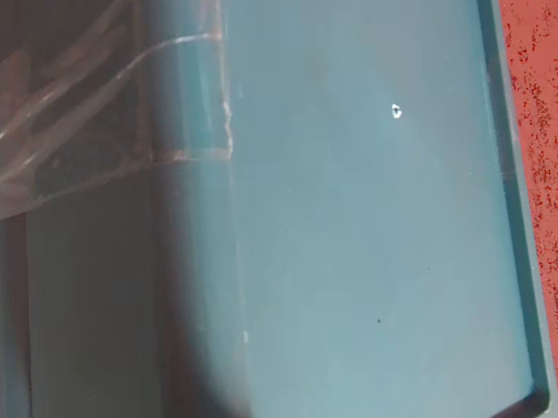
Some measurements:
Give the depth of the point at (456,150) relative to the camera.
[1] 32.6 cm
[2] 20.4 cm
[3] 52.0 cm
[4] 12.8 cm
2
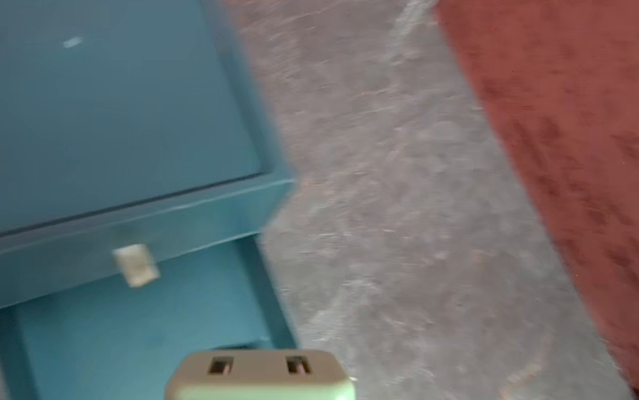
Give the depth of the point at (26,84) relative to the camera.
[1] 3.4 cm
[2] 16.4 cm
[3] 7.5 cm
2
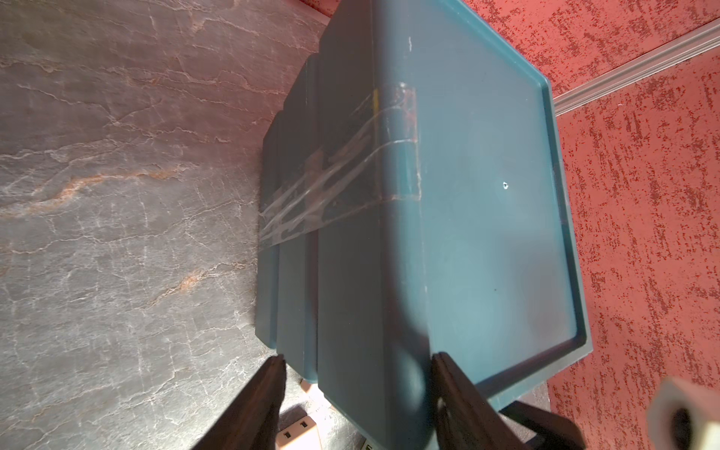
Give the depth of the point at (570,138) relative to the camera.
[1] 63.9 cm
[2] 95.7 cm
1
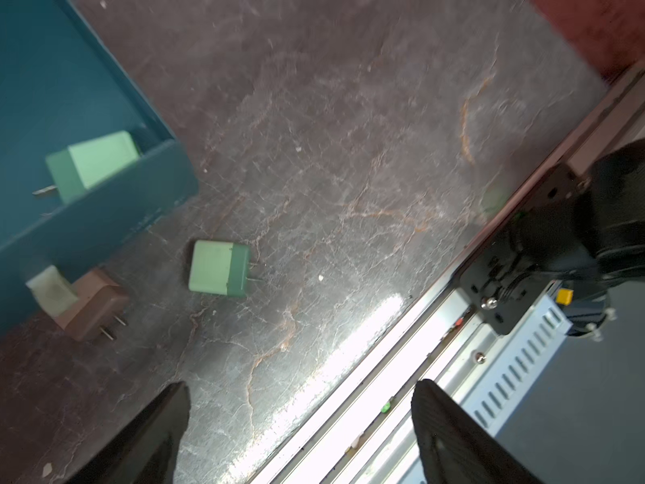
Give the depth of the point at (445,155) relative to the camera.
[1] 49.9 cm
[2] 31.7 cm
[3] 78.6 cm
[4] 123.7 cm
2
